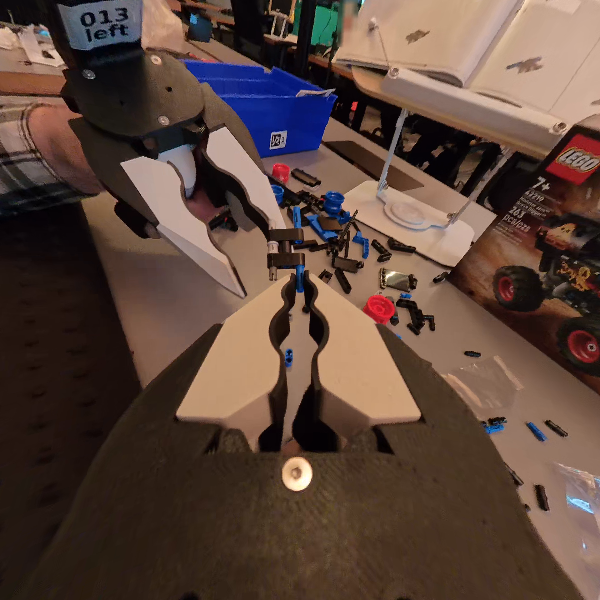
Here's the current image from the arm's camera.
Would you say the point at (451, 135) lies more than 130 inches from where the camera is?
No.
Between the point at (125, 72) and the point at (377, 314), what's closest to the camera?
Looks like the point at (125, 72).
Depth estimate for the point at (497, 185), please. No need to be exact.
Estimated at 47 inches.
